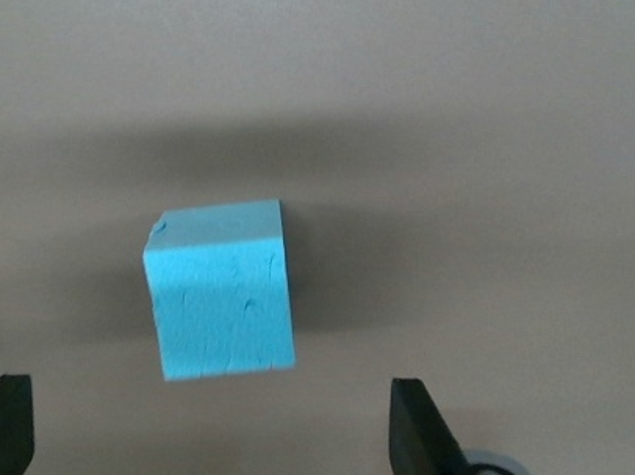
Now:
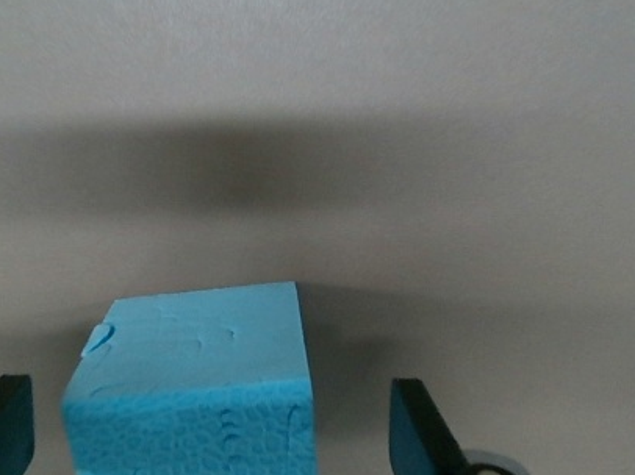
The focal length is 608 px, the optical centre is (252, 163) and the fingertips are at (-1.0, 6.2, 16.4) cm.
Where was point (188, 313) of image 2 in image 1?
[211, 215]
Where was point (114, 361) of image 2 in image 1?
[169, 236]
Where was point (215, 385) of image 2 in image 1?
[228, 243]
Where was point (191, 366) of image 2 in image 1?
[214, 236]
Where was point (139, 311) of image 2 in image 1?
[181, 215]
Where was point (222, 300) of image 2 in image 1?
[232, 209]
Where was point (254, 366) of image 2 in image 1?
[250, 234]
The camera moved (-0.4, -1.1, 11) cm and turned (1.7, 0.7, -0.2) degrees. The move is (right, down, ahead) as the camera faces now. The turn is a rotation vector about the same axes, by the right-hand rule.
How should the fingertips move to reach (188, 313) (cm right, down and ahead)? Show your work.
In image 1: (211, 215)
Lens distortion: small
With the camera's turn undone = (211, 215) rotated by (-1.7, -0.7, 0.2) degrees = (203, 233)
Disparity in y = 233 - 313 = -80 px
Pixels from centre = 233 - 163 = 70 px
Depth = (focal length * move down - pixels from centre * move ahead) / disparity = (608 * (-1.1) - 70 * 11) / (-80) = (-668.8 - 770) / (-80) = -1438.8 / (-80) = 18.0 cm
Right of the camera = (x - centre x) * depth / focal length = (188 - 252) * 18.0 / 608 = -1.9 cm
Down from the camera = (y - centre y) * depth / focal length = (313 - 163) * 18.0 / 608 = 4.4 cm
Offset = (right, down, depth) - fingertips = (-1.9, 4.4, 18.0) - (-1.0, 6.2, 16.4) = (-0.9, -1.8, 1.6) cm
Between the fingers? no
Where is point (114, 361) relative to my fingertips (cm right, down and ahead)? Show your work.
In image 1: (169, 236)
Lens distortion: small
With the camera's turn undone = (169, 236) rotated by (-1.7, -0.7, 0.2) degrees = (161, 254)
Disparity in y = 254 - 361 = -107 px
Pixels from centre = 254 - 163 = 91 px
Depth = (focal length * move down - pixels from centre * move ahead) / disparity = (608 * (-1.1) - 91 * 11) / (-107) = (-668.8 - 1001) / (-107) = -1669.8 / (-107) = 15.6 cm
Right of the camera = (x - centre x) * depth / focal length = (114 - 252) * 15.6 / 608 = -3.5 cm
Down from the camera = (y - centre y) * depth / focal length = (361 - 163) * 15.6 / 608 = 5.1 cm
Offset = (right, down, depth) - fingertips = (-3.5, 5.1, 15.6) - (-1.0, 6.2, 16.4) = (-2.5, -1.1, -0.8) cm
Between the fingers? maybe
